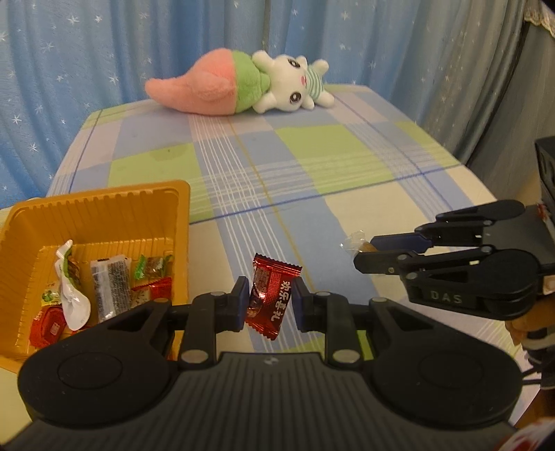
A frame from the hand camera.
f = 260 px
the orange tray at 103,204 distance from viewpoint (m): 0.25
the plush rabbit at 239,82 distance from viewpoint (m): 0.40
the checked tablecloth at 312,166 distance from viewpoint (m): 0.39
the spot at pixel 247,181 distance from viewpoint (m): 0.36
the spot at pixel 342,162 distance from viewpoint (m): 0.41
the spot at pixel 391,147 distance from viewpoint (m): 0.45
